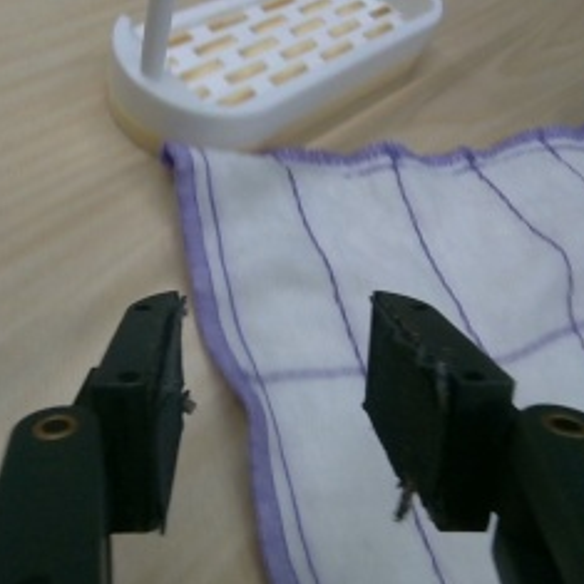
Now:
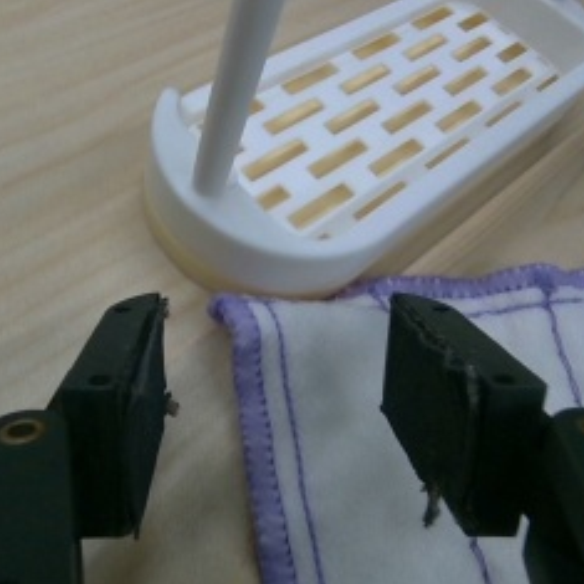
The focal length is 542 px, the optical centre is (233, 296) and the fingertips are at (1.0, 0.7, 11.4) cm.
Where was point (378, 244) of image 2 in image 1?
[271, 114]
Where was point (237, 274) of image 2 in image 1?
[173, 133]
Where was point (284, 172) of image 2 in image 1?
[207, 79]
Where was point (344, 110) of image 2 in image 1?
[252, 43]
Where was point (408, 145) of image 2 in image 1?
[299, 67]
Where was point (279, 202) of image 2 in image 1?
[204, 97]
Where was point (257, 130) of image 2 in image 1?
[187, 52]
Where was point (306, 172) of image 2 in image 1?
[223, 79]
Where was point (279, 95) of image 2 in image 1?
[204, 31]
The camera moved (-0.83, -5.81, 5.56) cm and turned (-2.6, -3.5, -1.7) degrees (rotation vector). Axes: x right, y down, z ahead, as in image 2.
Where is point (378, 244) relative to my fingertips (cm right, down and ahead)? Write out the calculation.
Same point in image 1: (271, 114)
Lens distortion: small
With the camera's turn undone = (271, 114) rotated by (2.6, 3.5, 1.7) degrees = (311, 87)
Shift in y = 87 - 244 = -157 px
Pixels from centre = 87 - 296 = -209 px
Depth = (focal length * move down - pixels from centre * move ahead) / shift = (542 * (-5.81) - (-209) * 5.56) / (-157) = (-3149.02 - (-1162.04)) / (-157) = -1986.98 / (-157) = 12.7 cm
Right of the camera = (x - centre x) * depth / focal length = (378 - 233) * 12.7 / 542 = 3.4 cm
Down from the camera = (y - centre y) * depth / focal length = (244 - 296) * 12.7 / 542 = -1.2 cm
From the fingertips = (right, down, depth) - fingertips = (3.4, -1.2, 12.7) - (1.0, 0.7, 11.4) = (2.4, -1.9, 1.3) cm
Between the fingers? no
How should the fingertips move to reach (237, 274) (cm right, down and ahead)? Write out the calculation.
Same point in image 1: (173, 133)
Lens distortion: small
With the camera's turn undone = (173, 133) rotated by (2.6, 3.5, 1.7) degrees = (211, 105)
Shift in y = 105 - 274 = -169 px
Pixels from centre = 105 - 296 = -191 px
Depth = (focal length * move down - pixels from centre * move ahead) / shift = (542 * (-5.81) - (-191) * 5.56) / (-169) = (-3149.02 - (-1061.96)) / (-169) = -2087.06 / (-169) = 12.3 cm
Right of the camera = (x - centre x) * depth / focal length = (237 - 233) * 12.3 / 542 = 0.1 cm
Down from the camera = (y - centre y) * depth / focal length = (274 - 296) * 12.3 / 542 = -0.5 cm
From the fingertips = (right, down, depth) - fingertips = (0.1, -0.5, 12.3) - (1.0, 0.7, 11.4) = (-0.9, -1.2, 0.9) cm
Between the fingers? maybe
